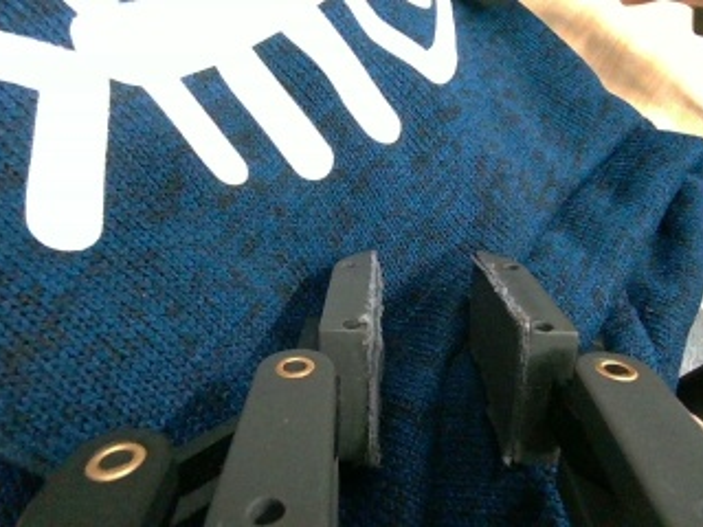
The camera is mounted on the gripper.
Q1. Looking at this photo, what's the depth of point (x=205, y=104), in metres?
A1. ~0.088 metres.

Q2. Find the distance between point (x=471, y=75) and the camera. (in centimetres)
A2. ~14.3 centimetres.

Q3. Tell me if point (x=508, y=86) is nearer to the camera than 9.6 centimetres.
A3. No.

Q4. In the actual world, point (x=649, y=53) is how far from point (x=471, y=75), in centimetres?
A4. ~19.4 centimetres.

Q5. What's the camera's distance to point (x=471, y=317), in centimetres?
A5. ~10.0 centimetres.

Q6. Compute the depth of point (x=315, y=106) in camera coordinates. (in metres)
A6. ~0.100 metres.

